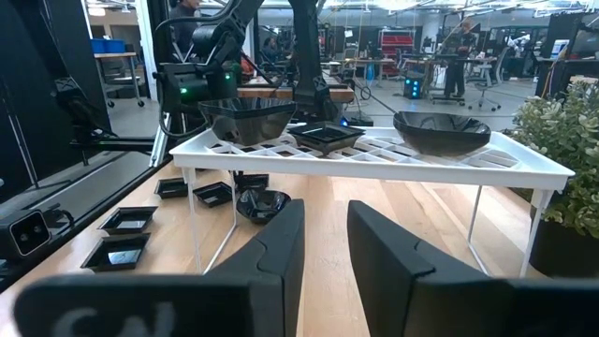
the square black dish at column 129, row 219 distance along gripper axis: 30 cm.
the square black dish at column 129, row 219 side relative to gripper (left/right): Left.
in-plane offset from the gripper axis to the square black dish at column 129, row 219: Left by 26 cm, down by 17 cm.
